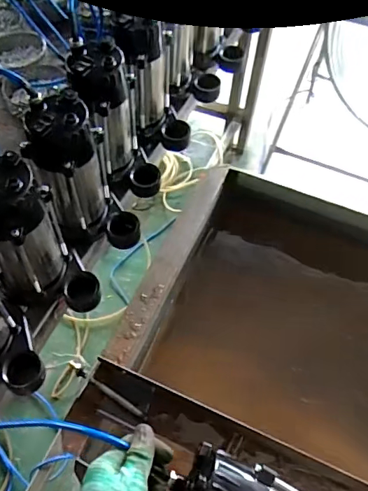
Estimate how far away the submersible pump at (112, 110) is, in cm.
75.8
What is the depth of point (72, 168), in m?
0.635
